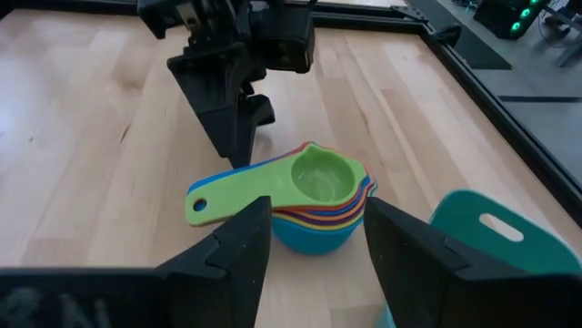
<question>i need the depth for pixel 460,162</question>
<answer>35.6 cm from the camera.</answer>
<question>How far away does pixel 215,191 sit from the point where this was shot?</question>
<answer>Estimated at 21.4 cm.</answer>
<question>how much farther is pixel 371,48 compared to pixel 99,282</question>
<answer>Pixel 371,48 is 48.8 cm farther back.</answer>
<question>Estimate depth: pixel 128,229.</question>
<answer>Approximately 25.1 cm.</answer>
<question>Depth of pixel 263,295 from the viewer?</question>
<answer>Roughly 23.0 cm from the viewpoint.</answer>
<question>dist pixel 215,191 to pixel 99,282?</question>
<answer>Around 18.2 cm, point to point.</answer>
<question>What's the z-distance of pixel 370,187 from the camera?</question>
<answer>Approximately 23.6 cm.</answer>
